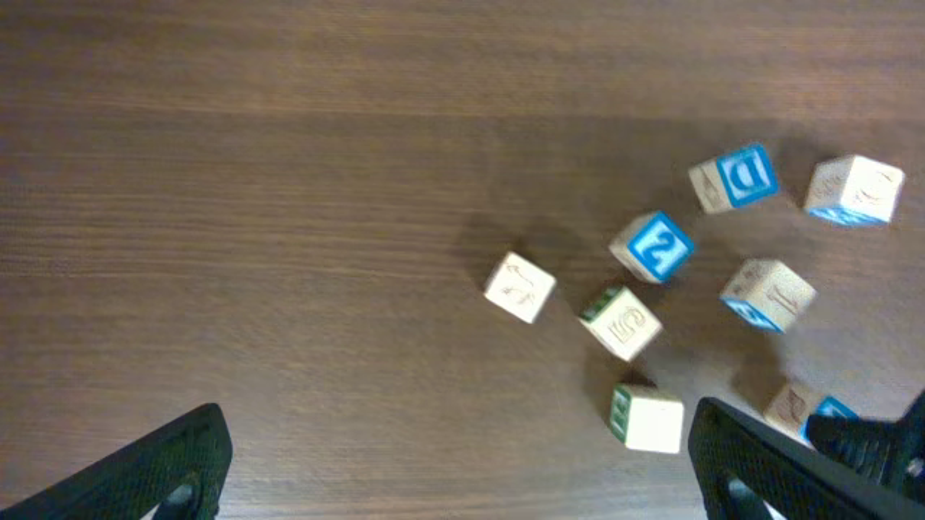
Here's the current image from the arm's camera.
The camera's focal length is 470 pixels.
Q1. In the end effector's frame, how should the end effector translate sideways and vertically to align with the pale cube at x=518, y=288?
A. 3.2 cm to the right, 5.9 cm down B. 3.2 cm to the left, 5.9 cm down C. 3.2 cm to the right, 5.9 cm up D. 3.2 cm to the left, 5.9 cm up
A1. A. 3.2 cm to the right, 5.9 cm down

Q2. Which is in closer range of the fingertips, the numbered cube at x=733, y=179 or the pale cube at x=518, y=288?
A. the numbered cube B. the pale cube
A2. B. the pale cube

